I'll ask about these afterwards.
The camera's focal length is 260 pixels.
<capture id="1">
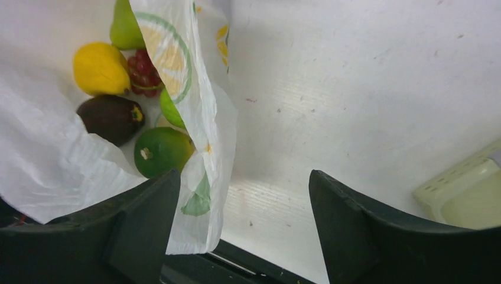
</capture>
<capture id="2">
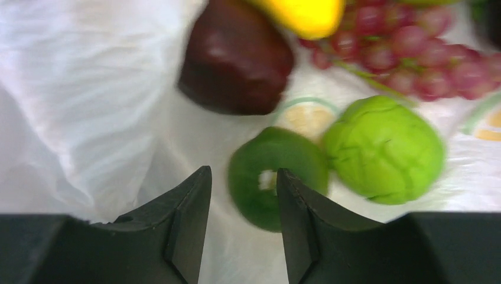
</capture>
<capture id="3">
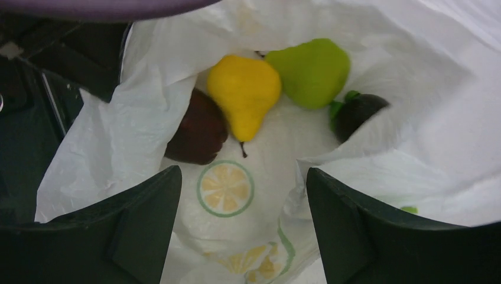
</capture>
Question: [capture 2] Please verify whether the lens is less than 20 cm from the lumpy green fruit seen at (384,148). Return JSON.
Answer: {"estimate": true}

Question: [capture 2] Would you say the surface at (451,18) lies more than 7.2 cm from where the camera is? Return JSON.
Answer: {"estimate": true}

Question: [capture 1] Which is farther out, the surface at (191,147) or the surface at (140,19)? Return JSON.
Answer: {"estimate": "surface at (191,147)"}

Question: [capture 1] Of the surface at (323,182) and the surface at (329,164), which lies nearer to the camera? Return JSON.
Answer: {"estimate": "surface at (323,182)"}

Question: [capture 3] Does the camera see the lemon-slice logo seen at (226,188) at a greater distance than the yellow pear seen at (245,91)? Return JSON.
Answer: {"estimate": true}

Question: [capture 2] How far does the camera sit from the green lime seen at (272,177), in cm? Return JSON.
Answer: {"estimate_cm": 16.5}

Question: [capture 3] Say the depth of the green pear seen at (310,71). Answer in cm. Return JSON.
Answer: {"estimate_cm": 25.9}

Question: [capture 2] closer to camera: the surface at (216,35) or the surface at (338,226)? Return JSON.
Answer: {"estimate": "surface at (338,226)"}

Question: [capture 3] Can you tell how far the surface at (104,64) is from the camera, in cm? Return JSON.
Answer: {"estimate_cm": 19.2}

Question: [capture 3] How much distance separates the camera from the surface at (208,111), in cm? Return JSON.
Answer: {"estimate_cm": 25.5}

